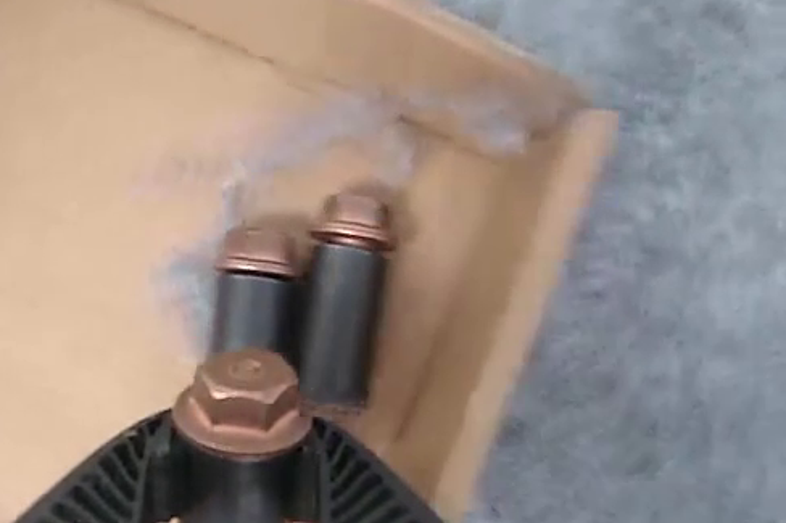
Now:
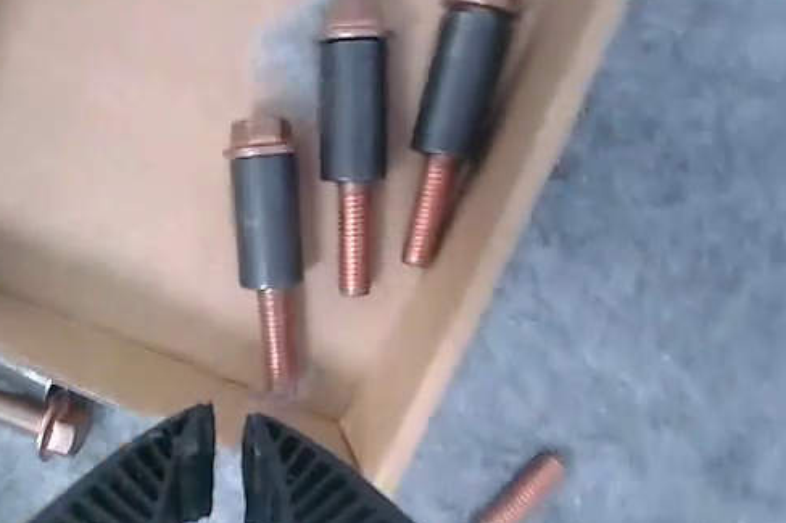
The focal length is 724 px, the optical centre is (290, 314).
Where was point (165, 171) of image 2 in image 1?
[36, 410]
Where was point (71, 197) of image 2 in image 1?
out of view
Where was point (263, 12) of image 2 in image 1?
[162, 240]
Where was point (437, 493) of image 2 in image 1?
out of view
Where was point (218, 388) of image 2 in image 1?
out of view
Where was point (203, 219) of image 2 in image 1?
hidden
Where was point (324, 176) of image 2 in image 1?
hidden
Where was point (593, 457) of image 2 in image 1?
out of view
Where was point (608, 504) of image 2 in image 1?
out of view
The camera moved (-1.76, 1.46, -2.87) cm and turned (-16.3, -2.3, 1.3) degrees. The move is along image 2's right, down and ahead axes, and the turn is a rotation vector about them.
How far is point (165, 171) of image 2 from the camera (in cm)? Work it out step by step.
Same point in image 1: (36, 410)
Lens distortion: small
Without the rotation = (36, 410) rotated by (16.3, 2.3, -1.3) degrees = (68, 208)
Shift in x = 68 - 165 = -97 px
Pixels from centre = 68 - 290 = -222 px
Depth = (focal length * move right - pixels from centre * move ahead) / shift = (724 * (-1.76) - (-222) * (-2.87)) / (-97) = (-1274.24 - 637.14) / (-97) = -1911.38 / (-97) = 19.7 cm
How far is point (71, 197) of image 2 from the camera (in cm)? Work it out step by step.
Same point in image 1: out of view, so can't triangulate
Depth: about 20.3 cm
